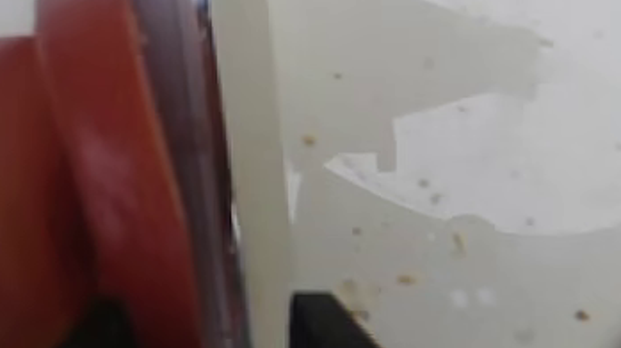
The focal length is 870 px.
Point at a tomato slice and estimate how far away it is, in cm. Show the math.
Position in the image: (104, 107)
Edge pixels: (100, 281), (193, 264)
Size in pixels = √((193 - 100)² + (281 - 264)²) = 95 px
Physical size ≈ 1.2 cm
Depth = focal length · physical size / size in pixels = 870 · 1.2 / 95 = 11.0 cm
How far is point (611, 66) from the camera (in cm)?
15.5
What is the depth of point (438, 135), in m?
0.162
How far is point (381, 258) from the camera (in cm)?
17.1
